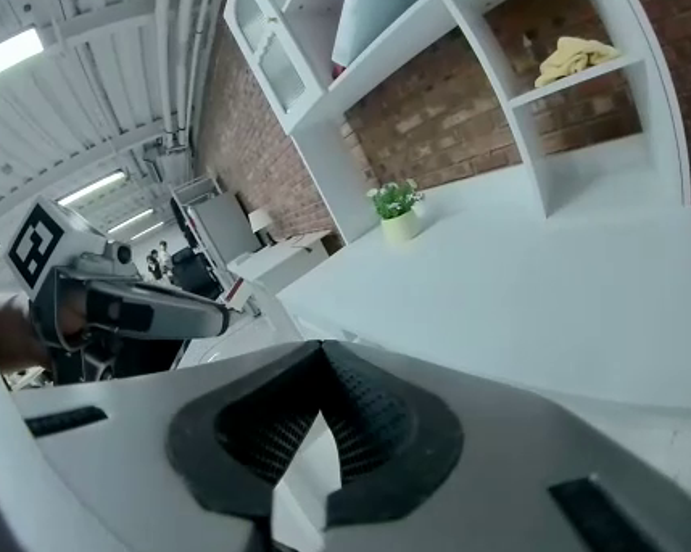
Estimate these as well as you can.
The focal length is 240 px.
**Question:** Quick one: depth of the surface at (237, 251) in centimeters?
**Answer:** 266 centimeters

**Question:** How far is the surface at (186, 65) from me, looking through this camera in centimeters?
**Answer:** 129 centimeters

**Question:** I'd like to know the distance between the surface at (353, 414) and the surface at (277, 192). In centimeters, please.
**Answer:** 202 centimeters

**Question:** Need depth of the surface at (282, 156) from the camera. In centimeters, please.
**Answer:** 153 centimeters

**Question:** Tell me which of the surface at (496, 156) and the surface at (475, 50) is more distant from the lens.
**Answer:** the surface at (496, 156)

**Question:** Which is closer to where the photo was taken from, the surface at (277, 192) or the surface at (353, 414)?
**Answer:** the surface at (353, 414)

